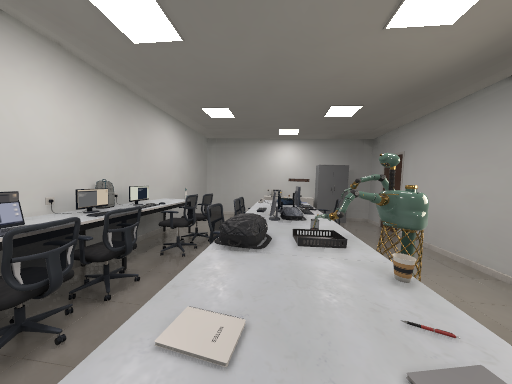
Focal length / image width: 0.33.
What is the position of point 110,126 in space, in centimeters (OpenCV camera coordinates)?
(-222.8, -100.3, 287.6)

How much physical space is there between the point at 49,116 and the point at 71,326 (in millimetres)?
2192

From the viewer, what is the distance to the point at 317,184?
5994 mm

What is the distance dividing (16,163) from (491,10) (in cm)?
454.4

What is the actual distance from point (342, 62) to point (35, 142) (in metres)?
3.596

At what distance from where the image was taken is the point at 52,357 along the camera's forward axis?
1234mm

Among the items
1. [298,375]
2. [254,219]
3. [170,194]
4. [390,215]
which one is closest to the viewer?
[298,375]

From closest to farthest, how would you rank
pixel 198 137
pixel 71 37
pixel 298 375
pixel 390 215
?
pixel 298 375, pixel 390 215, pixel 71 37, pixel 198 137

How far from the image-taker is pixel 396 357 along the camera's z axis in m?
0.489

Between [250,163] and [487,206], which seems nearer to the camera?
[487,206]

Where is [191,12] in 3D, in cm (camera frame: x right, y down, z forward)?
(-58.2, -161.9, 169.3)

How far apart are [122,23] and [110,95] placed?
1.393 metres

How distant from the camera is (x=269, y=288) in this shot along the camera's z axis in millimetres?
788

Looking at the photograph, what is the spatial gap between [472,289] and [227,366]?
327.6cm

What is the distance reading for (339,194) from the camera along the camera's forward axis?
5847 millimetres

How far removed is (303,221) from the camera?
7.210ft

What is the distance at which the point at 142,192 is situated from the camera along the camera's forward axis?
3.147 meters

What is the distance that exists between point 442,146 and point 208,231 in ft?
16.332

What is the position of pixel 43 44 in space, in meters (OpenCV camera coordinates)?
(-2.304, -1.600, 2.036)

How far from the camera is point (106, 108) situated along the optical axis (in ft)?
9.181

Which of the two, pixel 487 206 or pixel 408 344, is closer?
pixel 408 344

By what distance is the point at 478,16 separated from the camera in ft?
5.384

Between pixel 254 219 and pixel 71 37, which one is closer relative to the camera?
pixel 254 219
